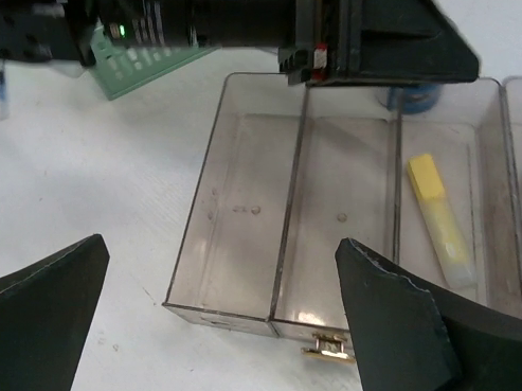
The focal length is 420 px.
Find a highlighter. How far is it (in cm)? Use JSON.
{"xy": [438, 220], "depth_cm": 34.5}
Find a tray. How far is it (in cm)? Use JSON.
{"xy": [324, 216], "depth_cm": 37.5}
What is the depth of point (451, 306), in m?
0.087
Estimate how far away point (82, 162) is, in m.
0.459
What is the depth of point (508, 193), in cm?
30.4
